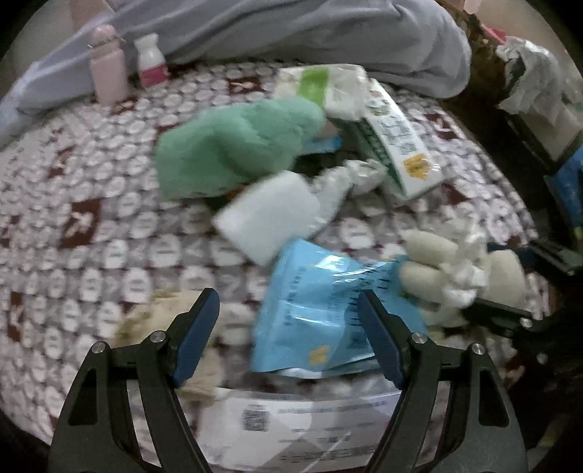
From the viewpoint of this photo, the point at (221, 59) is 30 cm away.
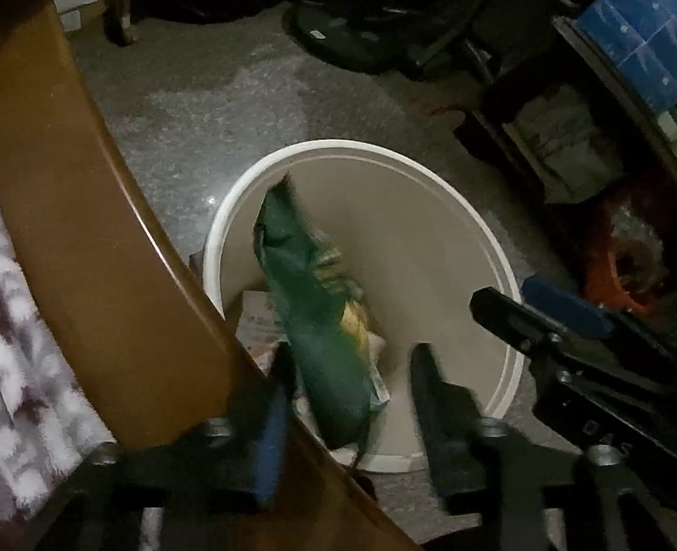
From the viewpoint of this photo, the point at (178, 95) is 72 cm away.
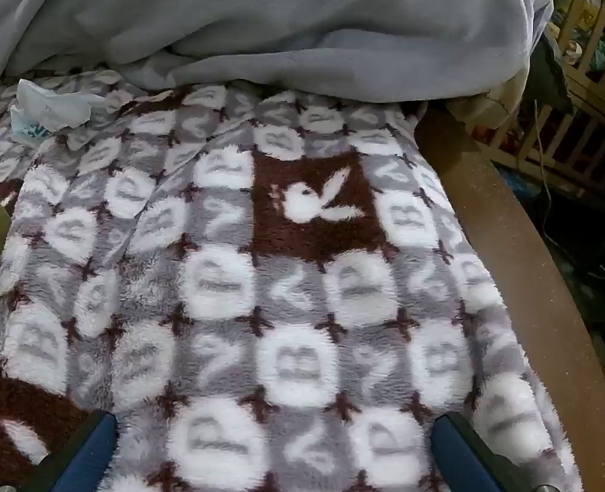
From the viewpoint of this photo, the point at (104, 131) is 18 cm away.
